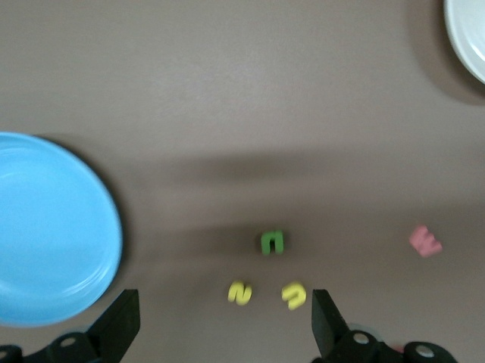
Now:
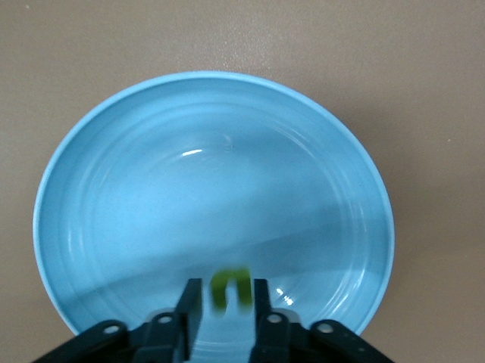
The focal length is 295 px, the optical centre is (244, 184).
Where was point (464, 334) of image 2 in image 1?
[186, 313]
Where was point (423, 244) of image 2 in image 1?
[161, 252]
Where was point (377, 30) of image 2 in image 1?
[136, 130]
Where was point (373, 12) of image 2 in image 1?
[134, 121]
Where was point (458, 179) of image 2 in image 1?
[181, 218]
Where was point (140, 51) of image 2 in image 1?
[4, 114]
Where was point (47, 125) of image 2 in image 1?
out of view
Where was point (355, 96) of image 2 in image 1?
[122, 161]
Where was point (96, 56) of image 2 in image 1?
out of view
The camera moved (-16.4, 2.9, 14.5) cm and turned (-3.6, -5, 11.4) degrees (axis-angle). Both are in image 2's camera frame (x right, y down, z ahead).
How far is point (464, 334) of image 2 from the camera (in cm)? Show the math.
Same point in image 1: (186, 313)
Lens distortion: small
Without the rotation = (186, 313) rotated by (3.6, 5, -11.4) degrees = (237, 297)
Disparity in x = 237 − 464 = -227 px
Pixels from centre = 237 − 244 = -7 px
Depth = (focal length × move right − pixels from centre × move ahead) ÷ disparity = (295 × (-16.4) − (-7) × 14.5) ÷ (-227) = (-4838 − (-101.5)) ÷ (-227) = -4736.5 ÷ (-227) = 20.9 cm
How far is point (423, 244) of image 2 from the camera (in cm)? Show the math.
Same point in image 1: (161, 252)
Lens distortion: small
Without the rotation = (161, 252) rotated by (3.6, 5, -11.4) degrees = (202, 244)
Disparity in x = 202 − 423 = -221 px
Pixels from centre = 202 − 244 = -42 px
Depth = (focal length × move right − pixels from centre × move ahead) ÷ disparity = (295 × (-16.4) − (-42) × 14.5) ÷ (-221) = (-4838 − (-609)) ÷ (-221) = -4229 ÷ (-221) = 19.1 cm
